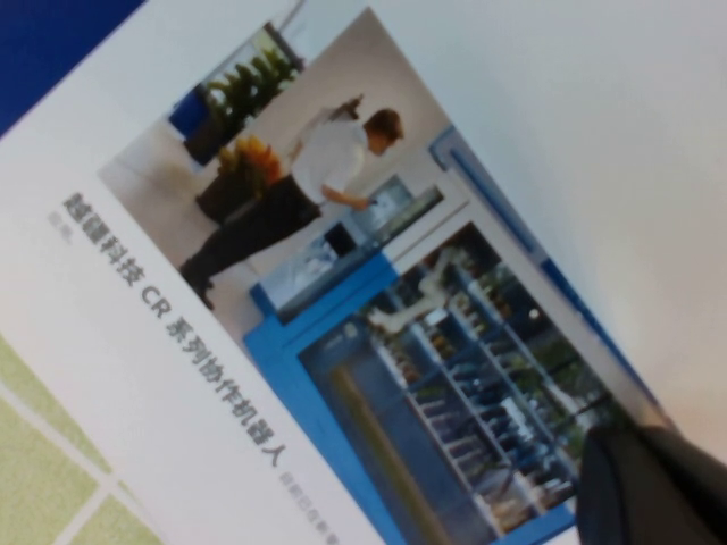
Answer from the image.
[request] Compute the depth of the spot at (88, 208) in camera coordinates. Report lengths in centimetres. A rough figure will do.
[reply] Approx. 13 cm.
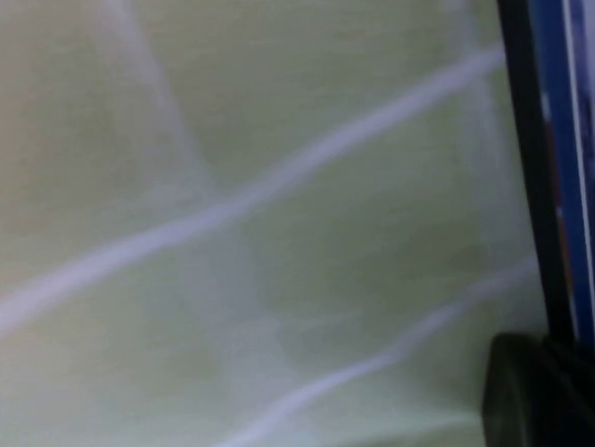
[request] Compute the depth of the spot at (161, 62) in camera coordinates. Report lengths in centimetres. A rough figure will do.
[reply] Approx. 11 cm.
